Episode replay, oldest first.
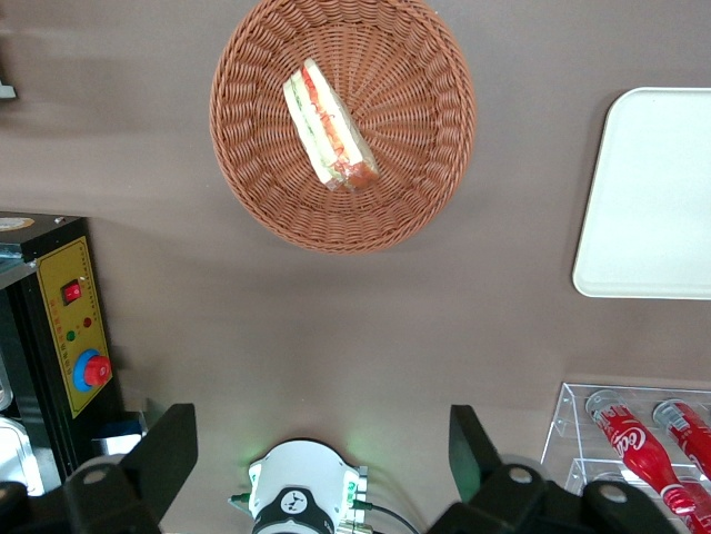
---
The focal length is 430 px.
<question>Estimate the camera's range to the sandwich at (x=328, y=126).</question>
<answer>43.3 centimeters.</answer>
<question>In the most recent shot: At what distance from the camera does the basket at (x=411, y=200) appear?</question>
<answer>52.7 centimeters.</answer>
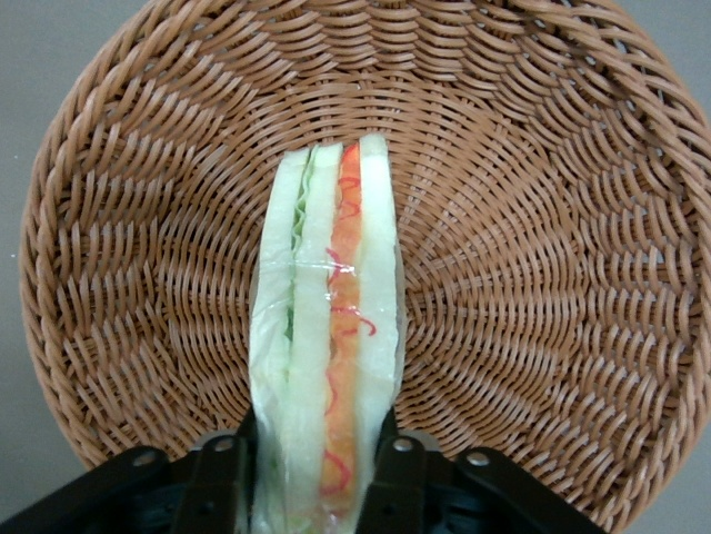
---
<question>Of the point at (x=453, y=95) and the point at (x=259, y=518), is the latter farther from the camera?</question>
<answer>No.</answer>
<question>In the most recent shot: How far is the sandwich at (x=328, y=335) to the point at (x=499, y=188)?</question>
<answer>11.6 centimeters.</answer>
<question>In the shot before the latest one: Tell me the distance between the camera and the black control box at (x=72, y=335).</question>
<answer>56.8 centimeters.</answer>
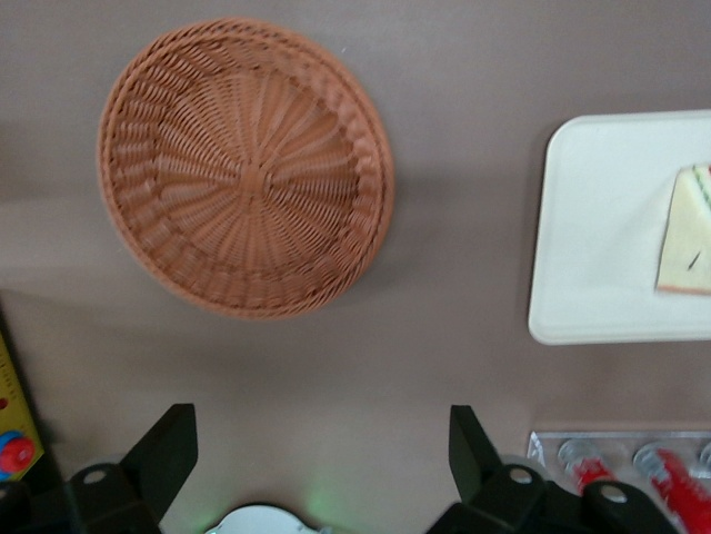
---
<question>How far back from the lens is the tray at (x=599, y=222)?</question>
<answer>48.3 centimeters.</answer>
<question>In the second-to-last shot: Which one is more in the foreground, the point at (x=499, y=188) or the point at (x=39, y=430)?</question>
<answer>The point at (x=499, y=188).</answer>
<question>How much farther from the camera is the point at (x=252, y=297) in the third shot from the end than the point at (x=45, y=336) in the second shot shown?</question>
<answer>43.7 centimeters.</answer>
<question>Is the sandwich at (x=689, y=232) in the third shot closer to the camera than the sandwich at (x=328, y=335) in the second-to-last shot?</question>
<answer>No.</answer>
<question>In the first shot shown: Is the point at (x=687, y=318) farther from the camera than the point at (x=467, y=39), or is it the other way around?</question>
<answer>The point at (x=687, y=318).</answer>
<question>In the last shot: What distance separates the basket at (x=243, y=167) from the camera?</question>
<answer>45.7 centimeters.</answer>
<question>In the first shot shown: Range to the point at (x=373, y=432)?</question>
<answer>70.8 centimeters.</answer>
